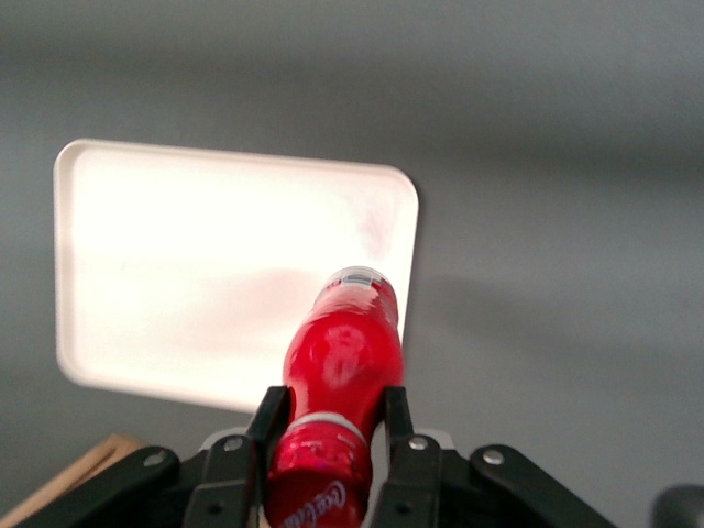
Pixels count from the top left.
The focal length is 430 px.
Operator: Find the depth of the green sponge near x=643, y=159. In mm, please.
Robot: no green sponge in view
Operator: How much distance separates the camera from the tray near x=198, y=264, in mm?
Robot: 446 mm
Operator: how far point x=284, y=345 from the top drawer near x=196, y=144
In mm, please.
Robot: top drawer not visible
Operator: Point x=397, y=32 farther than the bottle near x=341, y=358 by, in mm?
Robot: 247 mm
